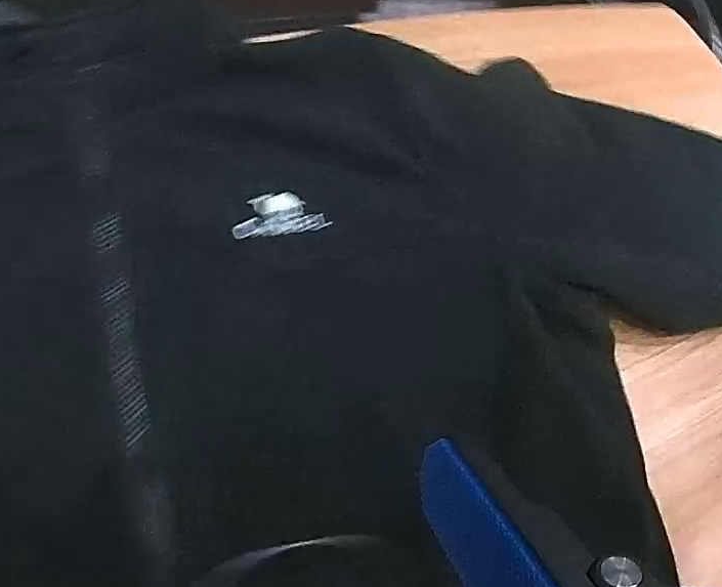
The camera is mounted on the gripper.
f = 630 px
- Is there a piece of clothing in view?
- Yes, there is.
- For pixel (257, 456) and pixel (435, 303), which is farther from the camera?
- pixel (435, 303)
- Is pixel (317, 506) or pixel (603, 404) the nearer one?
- pixel (317, 506)
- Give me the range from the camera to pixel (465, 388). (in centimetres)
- 31.9 cm
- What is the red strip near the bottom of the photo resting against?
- The strip near the bottom is blue, not red, and it's in front of the dark garment.
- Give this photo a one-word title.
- Garment
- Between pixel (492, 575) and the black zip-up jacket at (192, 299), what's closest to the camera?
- pixel (492, 575)
